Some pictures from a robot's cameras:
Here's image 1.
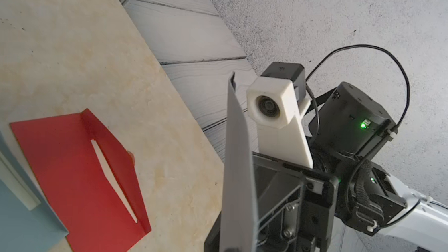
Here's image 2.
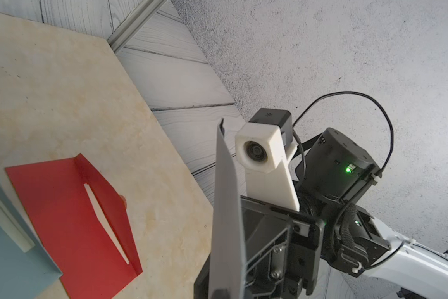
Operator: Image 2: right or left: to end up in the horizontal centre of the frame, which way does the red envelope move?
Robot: Right.
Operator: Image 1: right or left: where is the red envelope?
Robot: Left.
